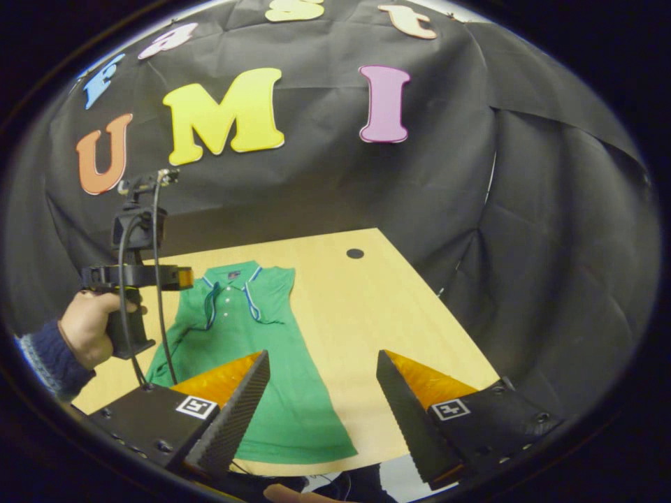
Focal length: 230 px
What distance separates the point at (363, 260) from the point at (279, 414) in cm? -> 51.8
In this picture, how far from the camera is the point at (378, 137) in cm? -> 55.2
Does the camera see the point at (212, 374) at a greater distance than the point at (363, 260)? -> no
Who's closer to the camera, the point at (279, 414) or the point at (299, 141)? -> point at (279, 414)
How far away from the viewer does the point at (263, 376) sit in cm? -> 12.4
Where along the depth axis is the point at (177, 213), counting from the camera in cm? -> 56.5
